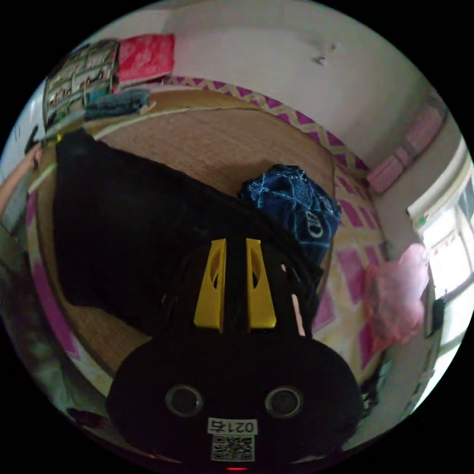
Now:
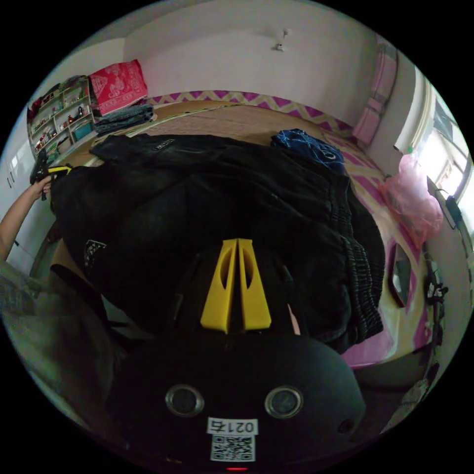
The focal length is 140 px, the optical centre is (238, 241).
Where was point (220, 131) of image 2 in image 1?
[192, 152]
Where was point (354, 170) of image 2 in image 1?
[346, 240]
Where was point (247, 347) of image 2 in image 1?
on the gripper
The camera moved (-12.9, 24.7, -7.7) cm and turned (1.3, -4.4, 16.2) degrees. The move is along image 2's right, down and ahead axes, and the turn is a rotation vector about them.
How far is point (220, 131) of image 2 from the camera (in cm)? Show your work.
Same point in image 1: (192, 152)
Lens distortion: too large to triangulate
Depth by eye ≈ 51.8 cm
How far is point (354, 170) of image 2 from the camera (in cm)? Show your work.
Same point in image 1: (346, 240)
Lens distortion: too large to triangulate
Depth by eye ≈ 53.5 cm
